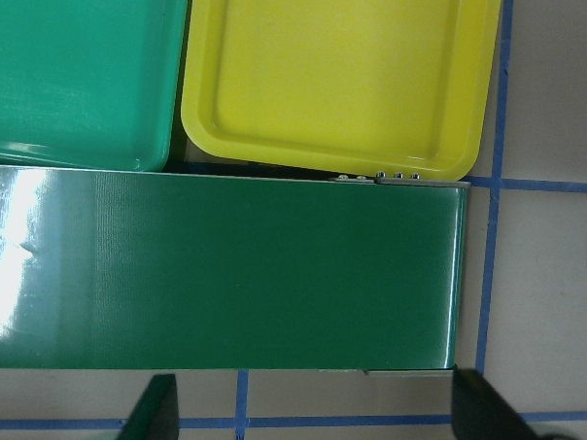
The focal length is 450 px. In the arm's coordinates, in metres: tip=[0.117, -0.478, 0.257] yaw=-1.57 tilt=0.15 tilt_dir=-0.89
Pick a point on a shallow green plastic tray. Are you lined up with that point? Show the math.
Shallow green plastic tray: pixel (72, 67)
Going straight down, the gripper lands at: (265, 290)
Offset right in the picture: about -0.156 m
Offset up in the picture: about 0.188 m
Picture right, in the arm's axes = (cos(yaw), sin(yaw)) = (cos(-1.57), sin(-1.57)) = (0.001, -1.000)
Picture up, in the arm's axes = (-sin(yaw), cos(yaw)) = (1.000, 0.001)
Move = offset right * picture right + offset up * picture up = -0.156 * (0.001, -1.000) + 0.188 * (1.000, 0.001) = (0.188, 0.156) m
New position = tip + move = (0.117, -0.478) + (0.188, 0.156) = (0.305, -0.322) m
Distance to move = sqrt(0.188^2 + 0.156^2) = 0.244 m
Lined up (within 0.02 m)? 0.244 >= 0.02, so no
